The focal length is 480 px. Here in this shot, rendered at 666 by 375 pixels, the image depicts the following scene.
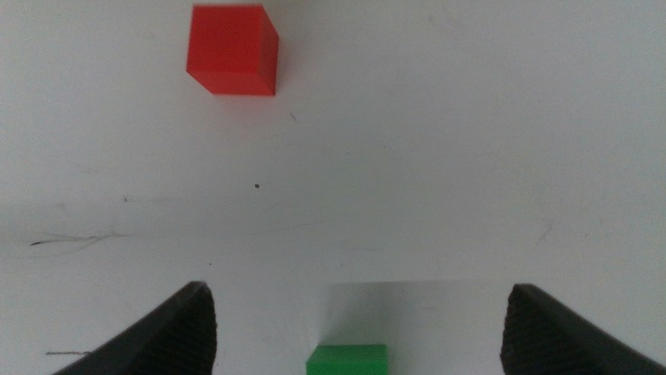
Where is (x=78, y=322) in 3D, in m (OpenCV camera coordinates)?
(-0.191, 0.102, 0.359)

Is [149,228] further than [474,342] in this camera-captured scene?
Yes

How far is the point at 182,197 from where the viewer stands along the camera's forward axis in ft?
1.197

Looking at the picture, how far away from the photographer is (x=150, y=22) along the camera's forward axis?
1.288 ft

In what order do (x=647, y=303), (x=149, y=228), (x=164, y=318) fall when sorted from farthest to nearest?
(x=149, y=228)
(x=647, y=303)
(x=164, y=318)

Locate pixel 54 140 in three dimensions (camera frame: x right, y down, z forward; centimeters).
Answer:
(-22.4, -3.8, 38.4)

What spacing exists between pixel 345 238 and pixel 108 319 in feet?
0.616

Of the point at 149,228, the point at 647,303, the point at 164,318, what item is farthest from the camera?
the point at 149,228

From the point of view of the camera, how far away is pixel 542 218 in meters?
0.336

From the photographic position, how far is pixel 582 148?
34.0cm

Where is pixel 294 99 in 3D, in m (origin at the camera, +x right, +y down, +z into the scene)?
(-0.029, -0.068, 0.368)

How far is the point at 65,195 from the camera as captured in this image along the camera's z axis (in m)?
0.375

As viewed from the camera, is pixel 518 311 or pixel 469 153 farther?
pixel 469 153

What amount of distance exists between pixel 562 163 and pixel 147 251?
309mm

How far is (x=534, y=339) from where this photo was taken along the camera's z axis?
0.102 metres

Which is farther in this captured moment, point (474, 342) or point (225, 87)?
point (225, 87)

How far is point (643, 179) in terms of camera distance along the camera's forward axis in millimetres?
333

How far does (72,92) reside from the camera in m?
0.389

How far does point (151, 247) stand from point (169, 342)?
0.957 ft

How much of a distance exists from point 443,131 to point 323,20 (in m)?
0.128

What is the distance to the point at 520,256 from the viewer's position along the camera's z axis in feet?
1.095

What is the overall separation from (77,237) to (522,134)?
343mm

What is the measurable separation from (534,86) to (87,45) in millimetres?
354
